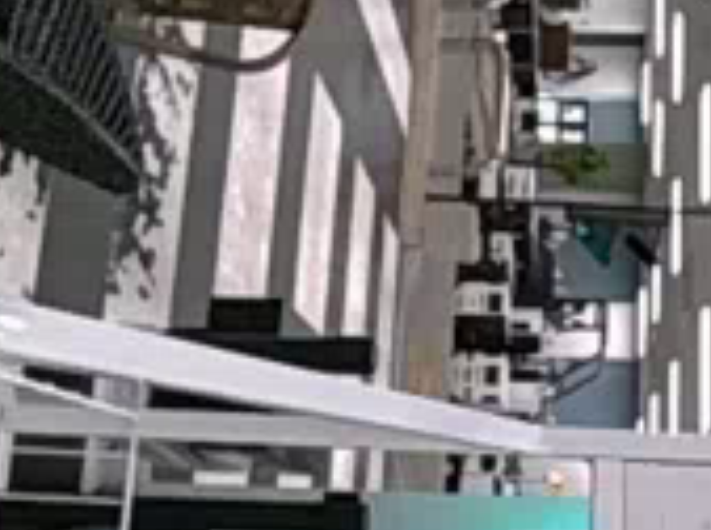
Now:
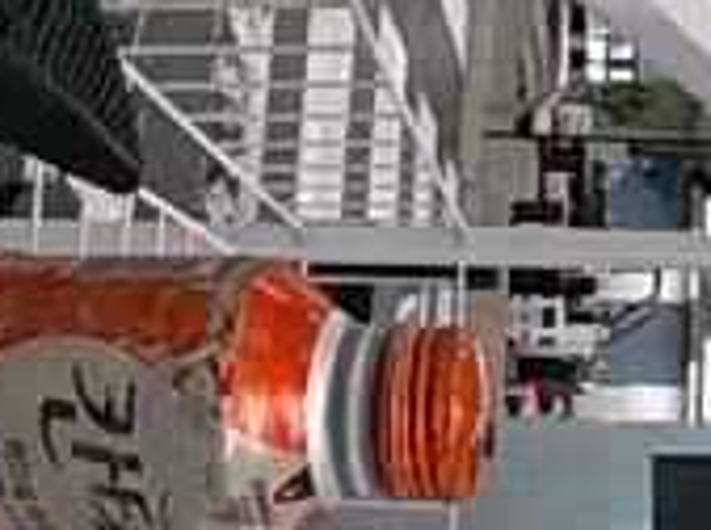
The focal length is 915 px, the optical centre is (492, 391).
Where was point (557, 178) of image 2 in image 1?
[502, 239]
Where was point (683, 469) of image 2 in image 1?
out of view
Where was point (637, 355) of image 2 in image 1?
[579, 414]
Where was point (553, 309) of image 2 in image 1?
[496, 367]
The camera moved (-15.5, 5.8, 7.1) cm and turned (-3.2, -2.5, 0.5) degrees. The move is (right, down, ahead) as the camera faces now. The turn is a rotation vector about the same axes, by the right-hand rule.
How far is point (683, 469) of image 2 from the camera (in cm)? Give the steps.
Match in image 1: out of view, so can't triangulate
Depth by eye ≈ 138.3 cm
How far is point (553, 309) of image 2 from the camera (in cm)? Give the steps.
Match in image 1: (496, 367)
Lens distortion: small
Corrected for the turn = (496, 367) rotated by (3.2, 2.5, -0.5) degrees = (536, 315)
Disparity in x = 536 − 553 = -17 px
Pixels from centre = 536 − 492 = 44 px
Depth = (focal length × move right − pixels from centre × move ahead) ÷ disparity = (915 × (-15.5) − 44 × 7.1) ÷ (-17) = (-14182.5 − 312.4) ÷ (-17) = -14494.9 ÷ (-17) = 852.6 cm
